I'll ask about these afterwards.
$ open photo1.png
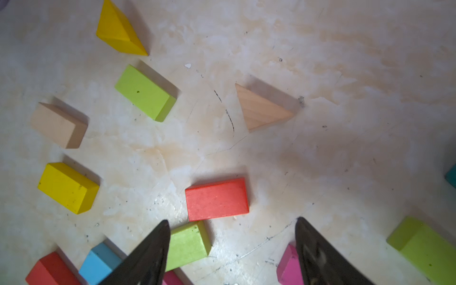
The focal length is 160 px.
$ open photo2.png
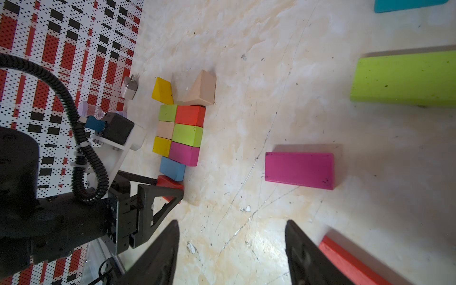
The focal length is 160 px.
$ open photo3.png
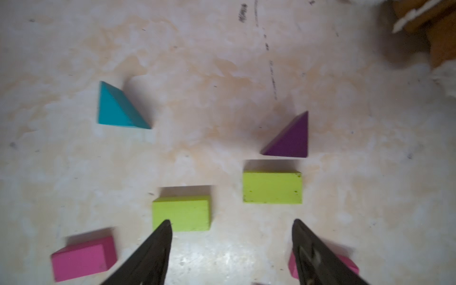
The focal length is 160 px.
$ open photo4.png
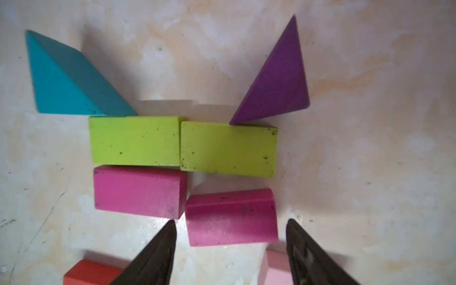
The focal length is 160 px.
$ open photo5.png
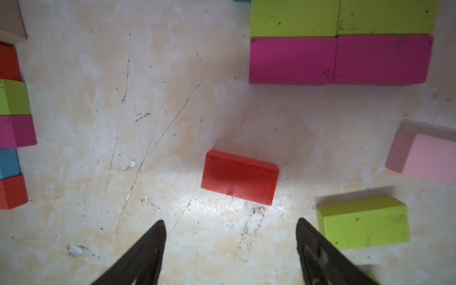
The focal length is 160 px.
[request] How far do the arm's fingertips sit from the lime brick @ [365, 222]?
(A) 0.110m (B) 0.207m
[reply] A
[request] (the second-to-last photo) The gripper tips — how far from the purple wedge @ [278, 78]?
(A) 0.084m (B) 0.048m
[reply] A
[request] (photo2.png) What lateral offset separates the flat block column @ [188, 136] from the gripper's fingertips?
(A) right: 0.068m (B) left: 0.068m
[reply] B
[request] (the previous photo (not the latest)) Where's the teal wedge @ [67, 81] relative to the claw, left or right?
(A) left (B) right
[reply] A
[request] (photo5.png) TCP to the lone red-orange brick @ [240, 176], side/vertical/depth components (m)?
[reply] Right: 0.009m; up: 0.005m; forward: 0.042m.
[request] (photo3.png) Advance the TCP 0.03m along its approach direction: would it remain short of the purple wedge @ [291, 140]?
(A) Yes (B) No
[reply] A
